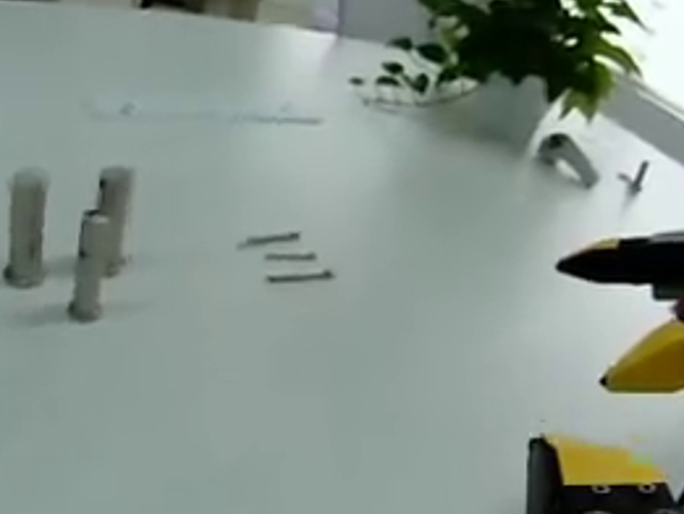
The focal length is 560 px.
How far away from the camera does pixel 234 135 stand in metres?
0.571

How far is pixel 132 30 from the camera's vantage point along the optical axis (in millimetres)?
847

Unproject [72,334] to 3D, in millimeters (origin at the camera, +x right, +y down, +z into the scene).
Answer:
(-138, 43, 263)

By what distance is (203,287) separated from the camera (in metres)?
0.338

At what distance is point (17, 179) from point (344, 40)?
1261 mm

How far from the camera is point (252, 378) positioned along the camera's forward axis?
0.948 ft

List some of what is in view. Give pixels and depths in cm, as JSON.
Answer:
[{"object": "potted plant", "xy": [528, 32], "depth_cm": 85.5}]

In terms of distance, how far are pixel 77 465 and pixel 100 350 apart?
0.241 feet

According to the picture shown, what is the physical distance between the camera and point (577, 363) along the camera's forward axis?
16.28 inches

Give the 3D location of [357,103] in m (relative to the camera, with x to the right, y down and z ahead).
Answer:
(0.029, -0.233, 0.833)

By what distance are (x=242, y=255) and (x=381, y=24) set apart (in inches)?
52.95

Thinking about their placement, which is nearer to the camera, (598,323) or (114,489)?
(114,489)

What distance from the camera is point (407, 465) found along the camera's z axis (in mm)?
274

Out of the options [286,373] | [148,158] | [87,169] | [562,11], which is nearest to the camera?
[286,373]

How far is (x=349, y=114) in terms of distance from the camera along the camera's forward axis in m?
0.779

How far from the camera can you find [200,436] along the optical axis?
244mm

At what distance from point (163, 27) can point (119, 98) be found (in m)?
0.454

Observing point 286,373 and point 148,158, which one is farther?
point 148,158
